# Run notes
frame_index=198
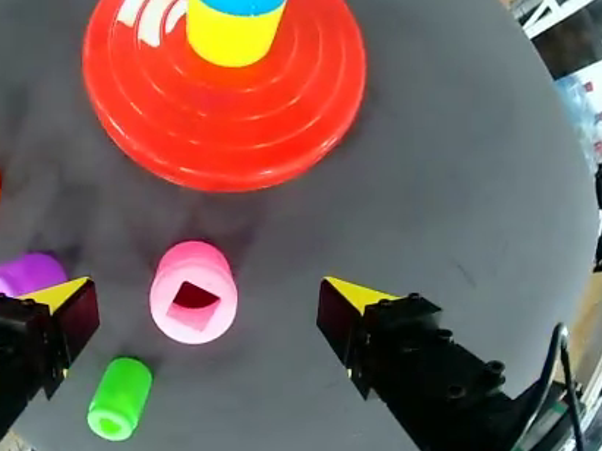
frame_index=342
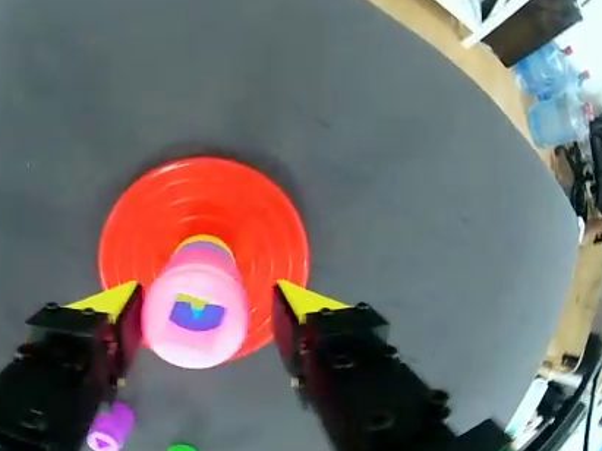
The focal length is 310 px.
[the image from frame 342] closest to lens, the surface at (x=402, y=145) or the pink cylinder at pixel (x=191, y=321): The pink cylinder at pixel (x=191, y=321)
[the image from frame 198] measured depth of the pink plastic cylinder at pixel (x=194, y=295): 112 millimetres
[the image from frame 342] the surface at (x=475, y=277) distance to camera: 328 millimetres
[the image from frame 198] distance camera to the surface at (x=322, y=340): 187 millimetres
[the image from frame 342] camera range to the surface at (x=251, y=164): 257 millimetres
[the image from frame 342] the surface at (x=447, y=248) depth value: 314 millimetres
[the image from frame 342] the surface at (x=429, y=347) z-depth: 311 millimetres
